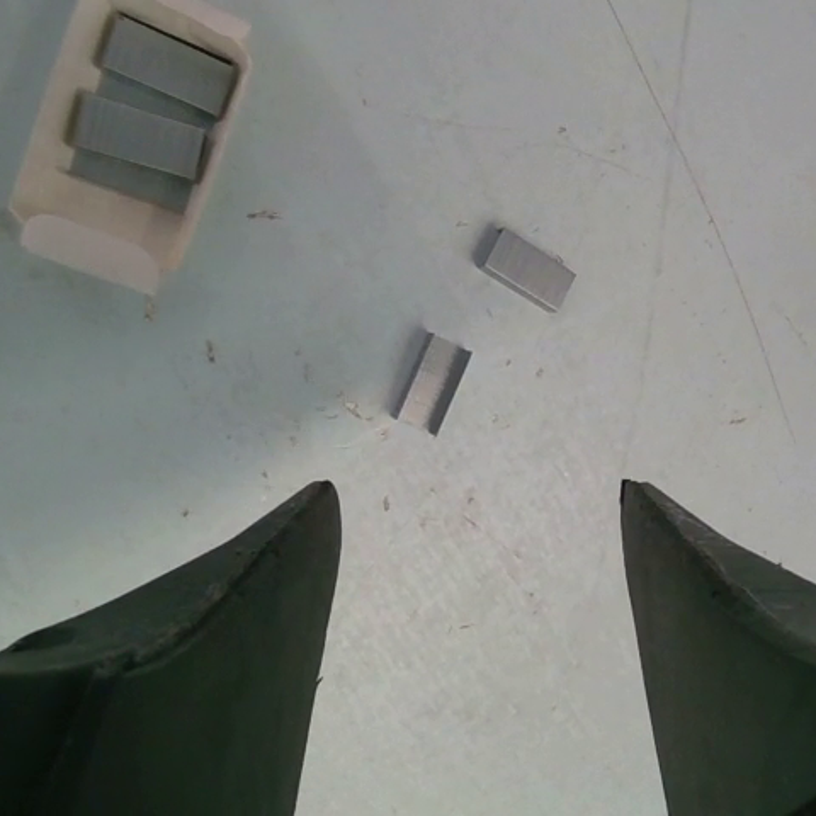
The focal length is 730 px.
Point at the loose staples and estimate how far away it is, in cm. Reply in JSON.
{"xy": [432, 381], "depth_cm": 20.8}
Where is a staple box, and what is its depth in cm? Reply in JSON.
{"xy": [85, 238], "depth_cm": 15.8}
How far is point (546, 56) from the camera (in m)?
0.208
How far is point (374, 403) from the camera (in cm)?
20.3
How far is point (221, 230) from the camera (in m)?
0.184
